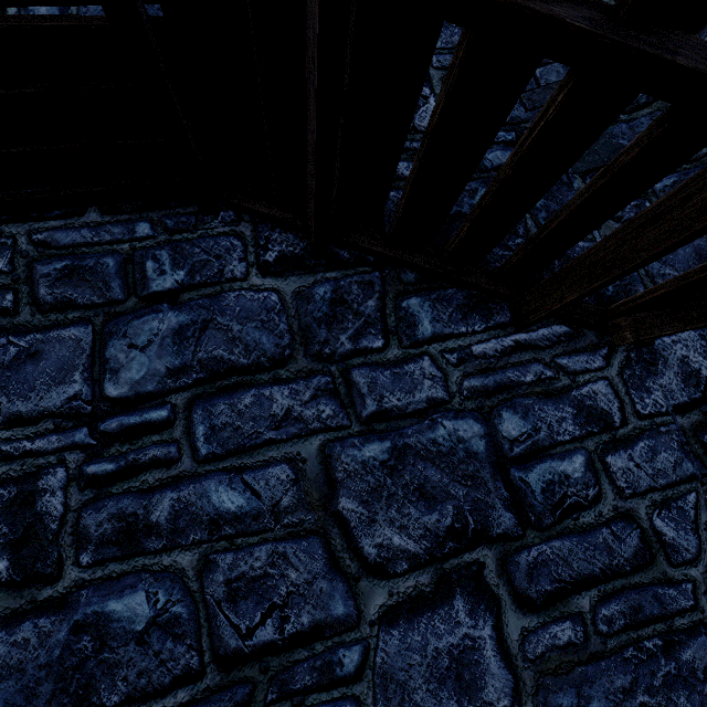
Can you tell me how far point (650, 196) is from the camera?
2.95 metres

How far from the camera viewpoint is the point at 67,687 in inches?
67.4

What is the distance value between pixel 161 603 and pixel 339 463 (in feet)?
3.79

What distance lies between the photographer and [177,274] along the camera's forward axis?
2.29 m

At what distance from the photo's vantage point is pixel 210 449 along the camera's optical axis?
205 cm

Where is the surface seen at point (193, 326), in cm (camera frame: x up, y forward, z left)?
(17, 222, 100)

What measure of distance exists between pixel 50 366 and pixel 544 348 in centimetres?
313

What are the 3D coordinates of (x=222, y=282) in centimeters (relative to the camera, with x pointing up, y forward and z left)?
(47, 231, 86)

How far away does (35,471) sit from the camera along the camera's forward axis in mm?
1921

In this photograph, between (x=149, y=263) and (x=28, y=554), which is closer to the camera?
(x=28, y=554)

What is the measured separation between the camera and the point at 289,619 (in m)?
1.89

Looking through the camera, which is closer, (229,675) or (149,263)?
(229,675)

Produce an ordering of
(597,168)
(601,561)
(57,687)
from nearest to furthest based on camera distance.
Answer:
(57,687), (601,561), (597,168)

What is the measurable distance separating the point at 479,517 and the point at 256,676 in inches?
57.6

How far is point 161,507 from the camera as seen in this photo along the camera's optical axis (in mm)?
1950

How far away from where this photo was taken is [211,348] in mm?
2197

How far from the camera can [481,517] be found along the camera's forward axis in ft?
7.03

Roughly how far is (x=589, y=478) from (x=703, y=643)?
3.61 feet

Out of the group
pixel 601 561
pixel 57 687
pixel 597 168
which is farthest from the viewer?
pixel 597 168

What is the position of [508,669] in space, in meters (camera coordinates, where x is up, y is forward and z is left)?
(-1.75, 1.96, -0.86)

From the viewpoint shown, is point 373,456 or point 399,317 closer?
point 373,456

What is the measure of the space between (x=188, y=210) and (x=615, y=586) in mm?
3621

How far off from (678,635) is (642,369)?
1.63m
